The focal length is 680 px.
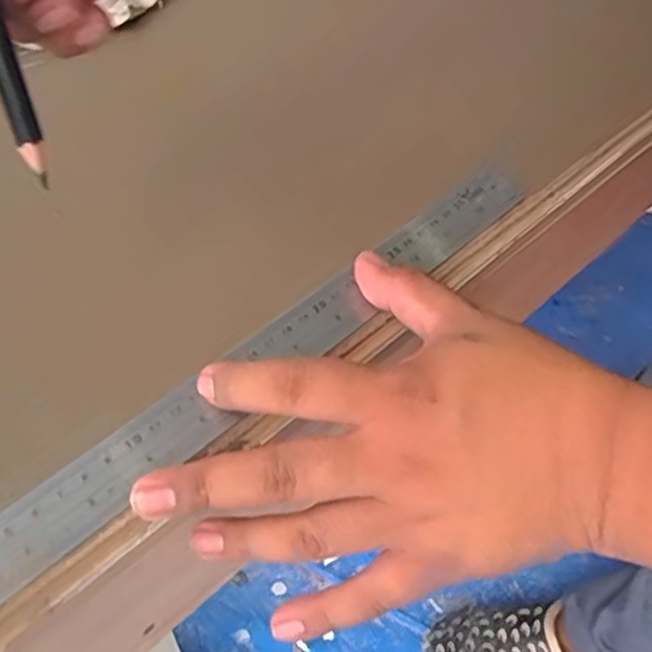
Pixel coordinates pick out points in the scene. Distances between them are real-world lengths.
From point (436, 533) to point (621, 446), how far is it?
2.71 inches

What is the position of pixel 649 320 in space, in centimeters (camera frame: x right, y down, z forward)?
(53.4, -1.0, 115.8)

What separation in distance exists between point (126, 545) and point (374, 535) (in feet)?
0.299

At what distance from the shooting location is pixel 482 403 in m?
0.240

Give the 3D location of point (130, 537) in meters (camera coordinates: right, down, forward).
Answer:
(-0.072, 0.078, 0.251)

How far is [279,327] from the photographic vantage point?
29.6 cm

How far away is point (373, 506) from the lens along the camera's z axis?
0.247m

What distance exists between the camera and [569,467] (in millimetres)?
235

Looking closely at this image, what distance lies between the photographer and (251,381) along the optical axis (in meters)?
0.246

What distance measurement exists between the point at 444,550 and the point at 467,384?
0.194 ft

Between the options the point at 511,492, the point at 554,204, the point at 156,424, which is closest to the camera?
the point at 511,492

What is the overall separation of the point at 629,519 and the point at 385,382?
9.0 cm

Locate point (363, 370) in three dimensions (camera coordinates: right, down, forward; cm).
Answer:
(1.3, 1.6, 24.5)

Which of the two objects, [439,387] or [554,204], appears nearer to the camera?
[439,387]

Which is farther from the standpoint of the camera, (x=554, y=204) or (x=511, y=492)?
(x=554, y=204)

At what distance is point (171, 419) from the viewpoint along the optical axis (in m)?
0.266

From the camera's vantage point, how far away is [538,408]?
0.788 ft

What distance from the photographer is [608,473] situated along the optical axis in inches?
9.19

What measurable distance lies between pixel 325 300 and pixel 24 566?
0.160 meters

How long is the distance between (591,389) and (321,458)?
97mm

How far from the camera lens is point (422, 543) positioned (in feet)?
0.807

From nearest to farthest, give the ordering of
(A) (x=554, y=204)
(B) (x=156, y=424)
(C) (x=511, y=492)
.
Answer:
1. (C) (x=511, y=492)
2. (B) (x=156, y=424)
3. (A) (x=554, y=204)
